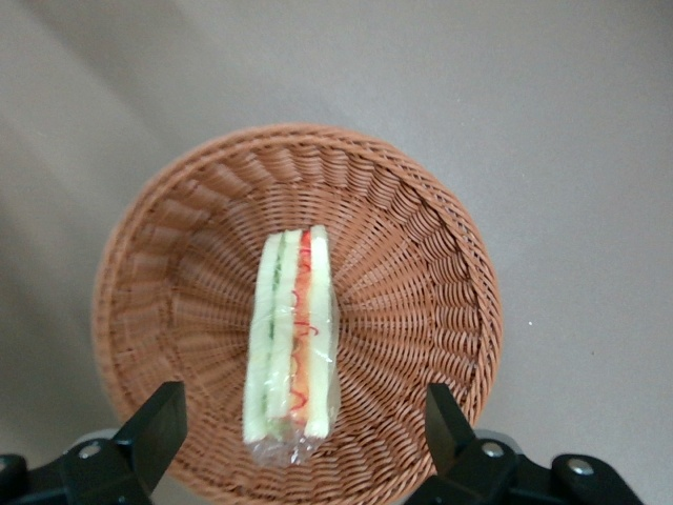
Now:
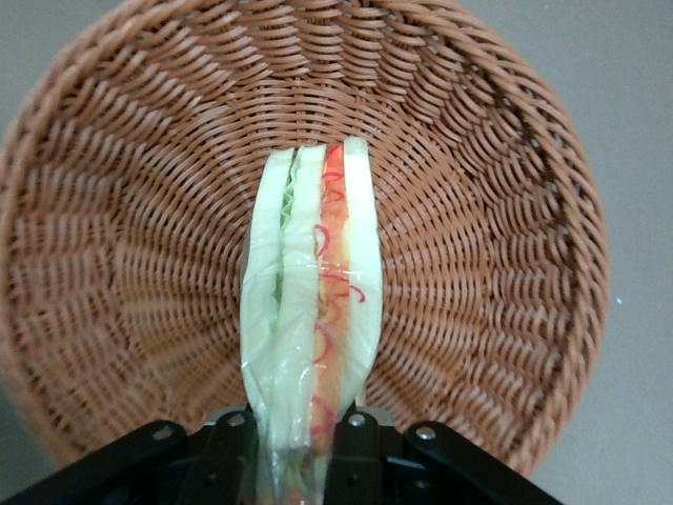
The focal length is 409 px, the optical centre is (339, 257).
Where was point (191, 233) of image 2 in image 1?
[225, 289]
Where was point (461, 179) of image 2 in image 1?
[409, 245]
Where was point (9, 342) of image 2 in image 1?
[112, 370]
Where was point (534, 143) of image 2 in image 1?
[448, 229]
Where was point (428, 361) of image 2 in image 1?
[393, 371]
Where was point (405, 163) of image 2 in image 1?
[369, 237]
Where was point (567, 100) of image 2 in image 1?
[481, 186]
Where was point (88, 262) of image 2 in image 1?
[155, 313]
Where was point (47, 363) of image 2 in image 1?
[134, 383]
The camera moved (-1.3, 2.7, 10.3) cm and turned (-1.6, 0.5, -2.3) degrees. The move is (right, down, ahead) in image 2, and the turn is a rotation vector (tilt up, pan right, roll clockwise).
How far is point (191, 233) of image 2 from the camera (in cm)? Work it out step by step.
In image 1: (225, 289)
Lens distortion: small
Corrected for the turn = (225, 289) rotated by (1.6, -0.5, 2.3) degrees = (220, 273)
Disparity in y = 273 − 233 = 40 px
Pixels from centre = 273 − 257 = 16 px
Depth = (focal length × move down − pixels from centre × move ahead) ÷ disparity = (409 × 2.7 − 16 × 10.3) ÷ 40 = (1104.3 − 164.8) ÷ 40 = 939.5 ÷ 40 = 23.5 cm
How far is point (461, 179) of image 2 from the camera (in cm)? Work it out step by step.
In image 1: (409, 245)
Lens distortion: small
Corrected for the turn = (409, 245) rotated by (1.6, -0.5, 2.3) degrees = (406, 236)
Disparity in y = 236 − 179 = 57 px
Pixels from centre = 236 − 257 = -21 px
Depth = (focal length × move down − pixels from centre × move ahead) ÷ disparity = (409 × 2.7 − (-21) × 10.3) ÷ 57 = (1104.3 − (-216.3)) ÷ 57 = 1320.6 ÷ 57 = 23.2 cm
